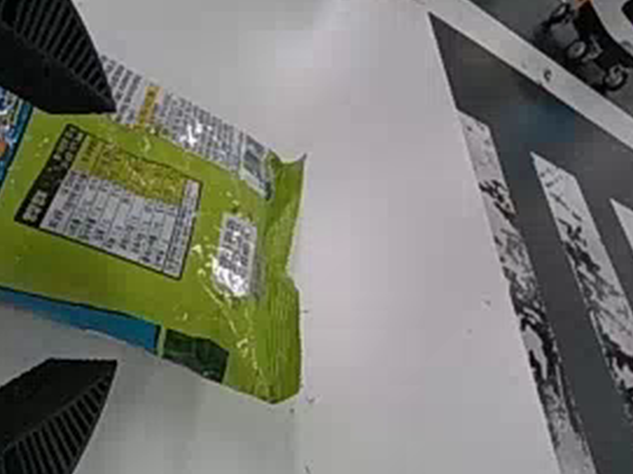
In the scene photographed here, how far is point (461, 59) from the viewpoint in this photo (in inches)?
111.40

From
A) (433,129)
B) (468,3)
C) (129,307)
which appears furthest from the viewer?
(468,3)

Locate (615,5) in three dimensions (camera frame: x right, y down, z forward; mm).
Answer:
(2205, -1712, 3816)

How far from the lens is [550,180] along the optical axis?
8.786 ft

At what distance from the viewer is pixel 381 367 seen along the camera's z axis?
12.65 inches

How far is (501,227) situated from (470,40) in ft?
4.865

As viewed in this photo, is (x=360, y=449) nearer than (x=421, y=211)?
Yes

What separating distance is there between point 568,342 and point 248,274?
203.9 centimetres

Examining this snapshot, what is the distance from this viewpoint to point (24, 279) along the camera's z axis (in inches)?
7.28

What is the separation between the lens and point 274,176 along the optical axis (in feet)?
0.993

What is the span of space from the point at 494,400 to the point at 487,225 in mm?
180

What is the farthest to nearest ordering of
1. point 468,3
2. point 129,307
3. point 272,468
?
point 468,3
point 272,468
point 129,307

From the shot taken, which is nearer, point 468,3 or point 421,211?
point 421,211

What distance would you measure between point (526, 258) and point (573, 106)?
2.017 metres

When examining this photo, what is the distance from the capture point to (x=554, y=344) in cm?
190.9

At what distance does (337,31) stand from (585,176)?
115.48 inches

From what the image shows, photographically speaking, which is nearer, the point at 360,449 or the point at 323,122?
the point at 360,449

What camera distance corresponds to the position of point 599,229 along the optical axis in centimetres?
272.1

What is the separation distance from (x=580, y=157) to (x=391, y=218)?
124.64 inches

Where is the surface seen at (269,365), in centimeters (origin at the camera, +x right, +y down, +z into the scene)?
(-2.1, 5.7, 22.5)

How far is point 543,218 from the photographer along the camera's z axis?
2.400 m

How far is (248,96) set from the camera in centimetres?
38.3

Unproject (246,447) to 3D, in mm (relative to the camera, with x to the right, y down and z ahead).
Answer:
(-34, 103, 246)
